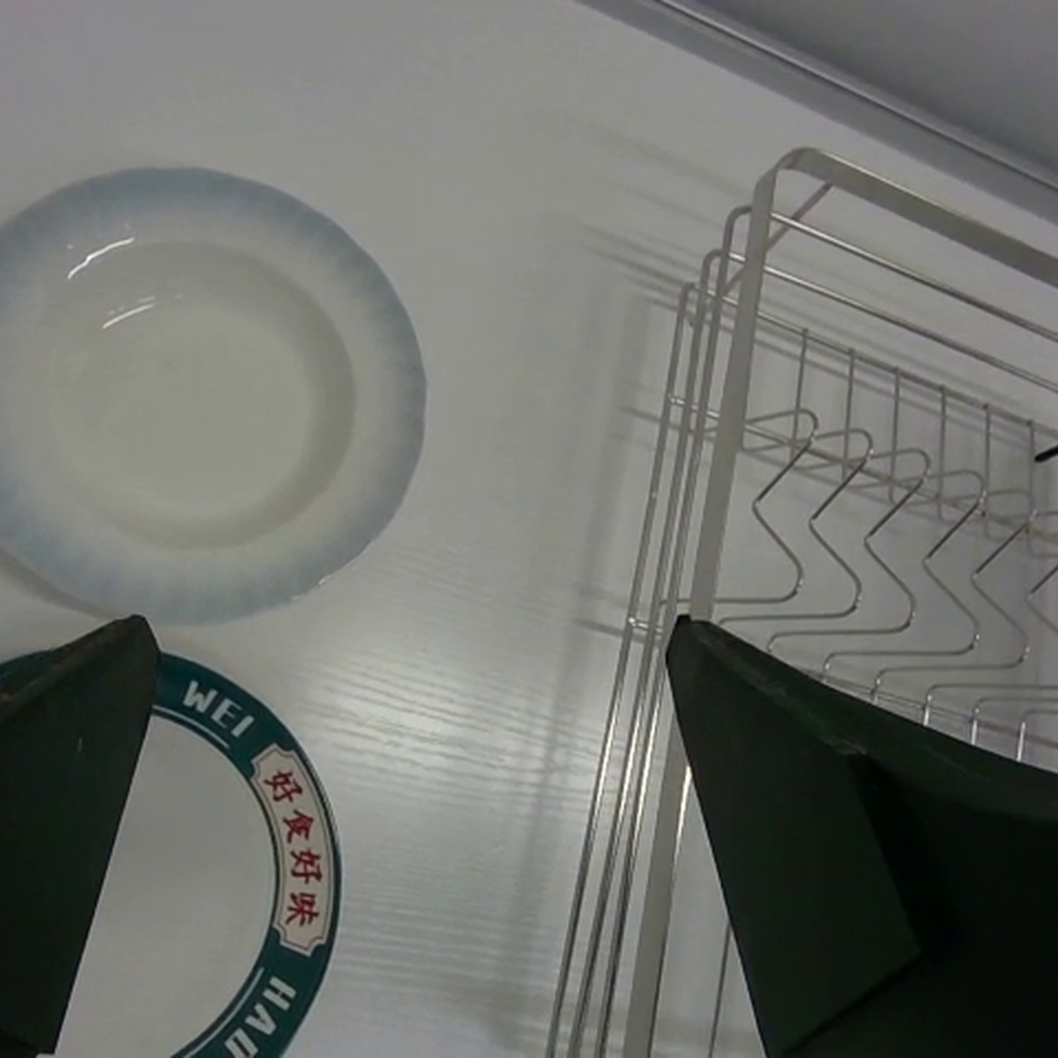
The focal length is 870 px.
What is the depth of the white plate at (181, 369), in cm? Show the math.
Real size ~ 18.0 cm
Edge pixels: (178, 170), (178, 620)
Size in the image = 620 - 170 = 450 px
Depth = focal length * real size / size in the image = 870 * 18.0 / 450 = 34.8 cm
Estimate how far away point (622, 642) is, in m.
0.389
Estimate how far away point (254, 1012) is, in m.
0.313
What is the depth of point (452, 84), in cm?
42.3
